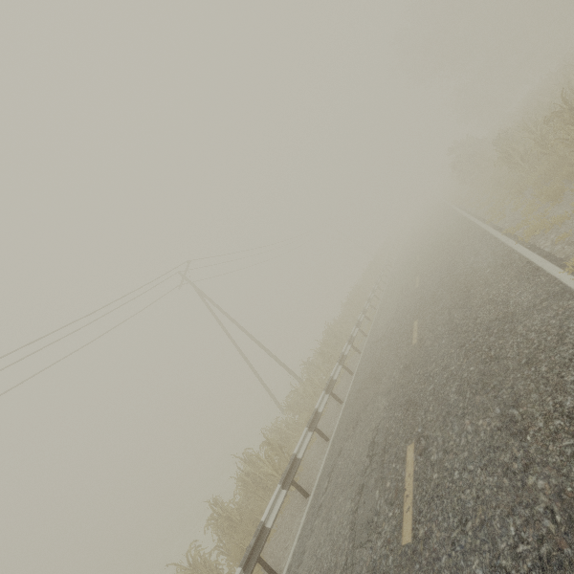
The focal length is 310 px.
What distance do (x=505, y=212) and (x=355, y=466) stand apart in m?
11.4

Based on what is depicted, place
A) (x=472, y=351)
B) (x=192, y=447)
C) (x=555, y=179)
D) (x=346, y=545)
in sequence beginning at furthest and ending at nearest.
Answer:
(x=192, y=447)
(x=555, y=179)
(x=472, y=351)
(x=346, y=545)

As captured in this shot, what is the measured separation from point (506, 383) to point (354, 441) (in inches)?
168

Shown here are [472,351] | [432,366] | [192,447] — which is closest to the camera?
[472,351]

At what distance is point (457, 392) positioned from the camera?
565cm

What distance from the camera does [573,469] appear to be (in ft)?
10.3

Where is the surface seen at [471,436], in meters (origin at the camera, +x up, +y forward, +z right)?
(-2.18, 4.57, 2.69)

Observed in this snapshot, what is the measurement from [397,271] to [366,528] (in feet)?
69.8

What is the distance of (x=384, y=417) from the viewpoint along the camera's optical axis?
7.38m

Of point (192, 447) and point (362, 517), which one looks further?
point (192, 447)

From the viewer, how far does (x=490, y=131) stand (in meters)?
34.0

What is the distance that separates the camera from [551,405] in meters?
3.90

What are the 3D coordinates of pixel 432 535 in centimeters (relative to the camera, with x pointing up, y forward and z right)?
(-306, 388, 180)

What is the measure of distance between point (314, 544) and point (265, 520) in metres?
1.49

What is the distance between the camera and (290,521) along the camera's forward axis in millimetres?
8225

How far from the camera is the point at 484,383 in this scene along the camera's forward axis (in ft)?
17.2

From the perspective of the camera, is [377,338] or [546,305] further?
[377,338]

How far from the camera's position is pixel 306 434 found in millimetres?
9586

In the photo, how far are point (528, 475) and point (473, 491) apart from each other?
2.31 ft

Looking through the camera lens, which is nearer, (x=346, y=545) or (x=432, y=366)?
(x=346, y=545)
